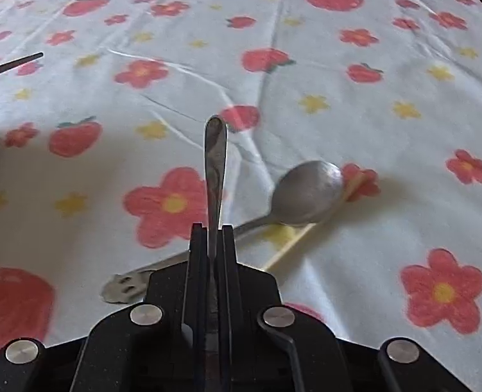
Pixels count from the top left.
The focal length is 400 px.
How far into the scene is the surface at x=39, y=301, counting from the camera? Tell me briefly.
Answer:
21.6 cm.
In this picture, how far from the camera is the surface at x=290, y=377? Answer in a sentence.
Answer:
The surface at x=290, y=377 sits about 7.3 cm away.
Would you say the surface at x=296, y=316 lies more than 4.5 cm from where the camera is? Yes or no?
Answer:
Yes
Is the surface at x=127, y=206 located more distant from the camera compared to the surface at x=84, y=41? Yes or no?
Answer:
No
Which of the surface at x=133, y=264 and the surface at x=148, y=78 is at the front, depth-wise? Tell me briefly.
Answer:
The surface at x=133, y=264.
